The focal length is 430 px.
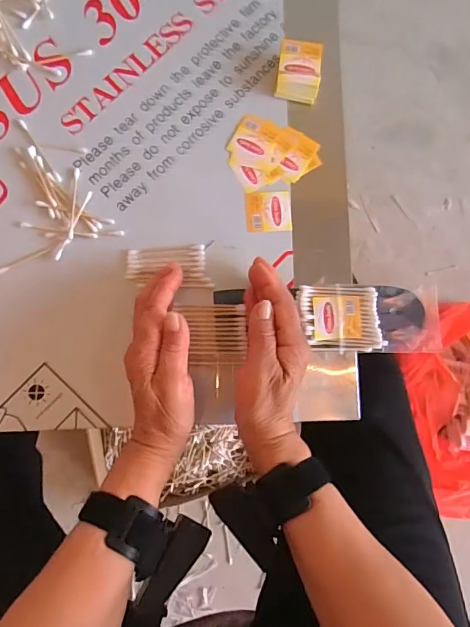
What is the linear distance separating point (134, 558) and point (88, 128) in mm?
374

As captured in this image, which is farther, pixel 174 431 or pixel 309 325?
pixel 309 325

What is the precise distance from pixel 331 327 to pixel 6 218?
31.8 cm

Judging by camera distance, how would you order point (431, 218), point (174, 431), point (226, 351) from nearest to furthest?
1. point (174, 431)
2. point (226, 351)
3. point (431, 218)

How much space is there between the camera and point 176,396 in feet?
1.028

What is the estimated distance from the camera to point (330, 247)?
417mm

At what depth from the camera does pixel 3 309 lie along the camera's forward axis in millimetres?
391

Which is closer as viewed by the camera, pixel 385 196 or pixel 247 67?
pixel 247 67

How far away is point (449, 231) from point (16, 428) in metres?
0.881

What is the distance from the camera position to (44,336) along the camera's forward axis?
1.276ft

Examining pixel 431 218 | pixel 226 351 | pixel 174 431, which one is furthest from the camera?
pixel 431 218

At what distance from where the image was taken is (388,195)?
3.010ft

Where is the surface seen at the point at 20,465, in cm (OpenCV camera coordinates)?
(-22.6, 16.0, 45.0)

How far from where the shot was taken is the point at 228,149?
418 millimetres

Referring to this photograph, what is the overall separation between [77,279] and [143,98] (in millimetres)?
189

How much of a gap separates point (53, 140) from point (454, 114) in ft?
2.826

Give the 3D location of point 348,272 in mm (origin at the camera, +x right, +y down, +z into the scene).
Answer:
(108, -39, 408)

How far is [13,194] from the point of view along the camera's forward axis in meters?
0.400

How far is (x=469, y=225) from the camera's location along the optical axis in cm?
90.9

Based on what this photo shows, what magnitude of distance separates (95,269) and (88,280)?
1.2 cm

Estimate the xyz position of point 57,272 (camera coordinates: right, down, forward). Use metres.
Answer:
(-0.163, -0.038, 0.393)

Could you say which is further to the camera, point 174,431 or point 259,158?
point 259,158

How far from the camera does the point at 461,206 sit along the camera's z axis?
916 millimetres
